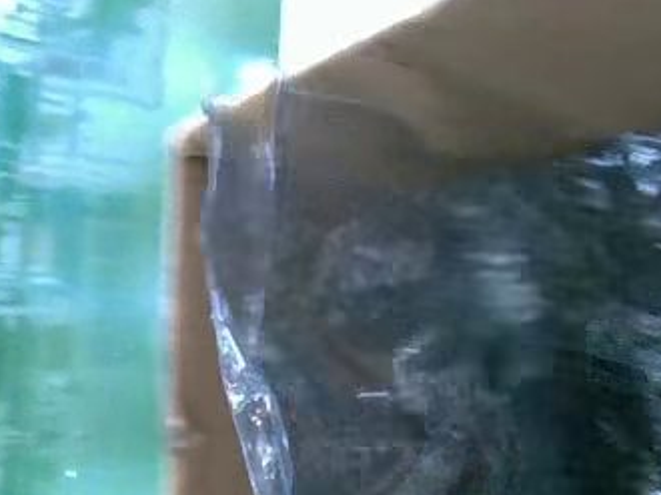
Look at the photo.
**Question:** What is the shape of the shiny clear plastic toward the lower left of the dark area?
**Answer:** A long, narrow, crumpled strip.

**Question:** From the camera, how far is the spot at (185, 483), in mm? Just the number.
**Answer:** 274

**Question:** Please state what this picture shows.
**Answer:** The picture is a blurry close view of a brown, cardboard-like box with clear, shiny plastic at its edge and dark, indistinct contents.

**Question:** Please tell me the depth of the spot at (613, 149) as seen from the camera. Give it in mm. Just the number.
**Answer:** 269

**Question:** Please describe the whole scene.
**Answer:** A brown box-like container fills much of the view, with crumpled clear plastic along its left side and a dark, glossy, indistinct mass inside it. To the left is a blurred green and pale blue area, and a bright white patch appears at the top. Much of the image is blurred, so the contents cannot be identified with confidence.

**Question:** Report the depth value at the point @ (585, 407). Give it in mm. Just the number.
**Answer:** 285

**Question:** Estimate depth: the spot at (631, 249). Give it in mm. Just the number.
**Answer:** 274

